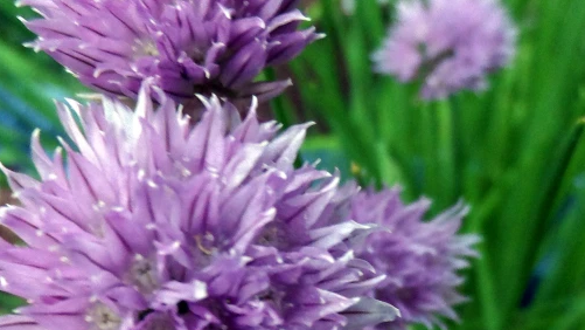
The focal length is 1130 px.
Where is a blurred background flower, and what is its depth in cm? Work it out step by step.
Location: (448, 39)
Endpoints: (375, 63), (509, 19)
Apparent span = sqrt((509 - 375)**2 + (63 - 19)**2) = 141 px
True span ~ 3.3 cm
Distance from the camera = focal length * true span / apparent span = 1130 * 3.3 / 141 = 26.4 cm
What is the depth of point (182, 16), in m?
0.17
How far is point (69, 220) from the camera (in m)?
0.17
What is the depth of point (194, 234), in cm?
16.6
